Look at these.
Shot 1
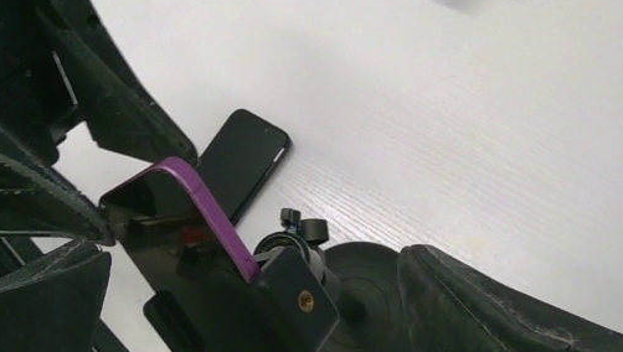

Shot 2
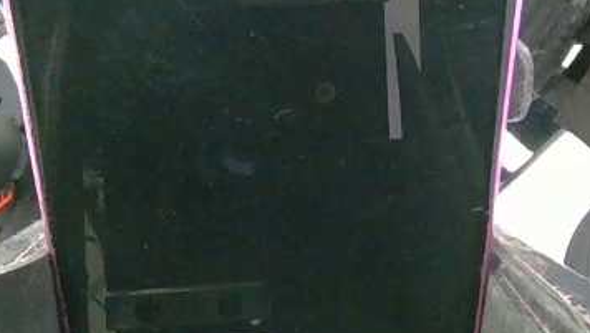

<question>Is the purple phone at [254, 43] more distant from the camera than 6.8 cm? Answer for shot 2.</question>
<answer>Yes</answer>
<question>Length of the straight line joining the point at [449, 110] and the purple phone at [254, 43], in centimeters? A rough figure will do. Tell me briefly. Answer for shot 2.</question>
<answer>3 cm</answer>
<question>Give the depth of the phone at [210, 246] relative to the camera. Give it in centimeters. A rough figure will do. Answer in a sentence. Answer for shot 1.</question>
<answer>That's 19 cm.</answer>
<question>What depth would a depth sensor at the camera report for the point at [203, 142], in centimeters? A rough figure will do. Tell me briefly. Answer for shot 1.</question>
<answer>Estimated at 51 cm.</answer>
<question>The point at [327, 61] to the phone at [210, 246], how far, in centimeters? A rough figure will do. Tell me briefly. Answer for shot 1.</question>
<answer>Around 35 cm, point to point.</answer>
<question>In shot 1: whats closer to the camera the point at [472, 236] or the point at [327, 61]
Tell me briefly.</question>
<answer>The point at [472, 236], by the look of it.</answer>
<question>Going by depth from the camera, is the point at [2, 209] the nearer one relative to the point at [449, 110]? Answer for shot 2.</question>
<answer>No</answer>
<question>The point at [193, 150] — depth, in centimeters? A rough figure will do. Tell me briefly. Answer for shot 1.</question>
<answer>24 cm.</answer>
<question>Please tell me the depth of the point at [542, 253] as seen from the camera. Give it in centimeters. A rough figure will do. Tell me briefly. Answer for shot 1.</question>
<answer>Roughly 40 cm from the viewpoint.</answer>
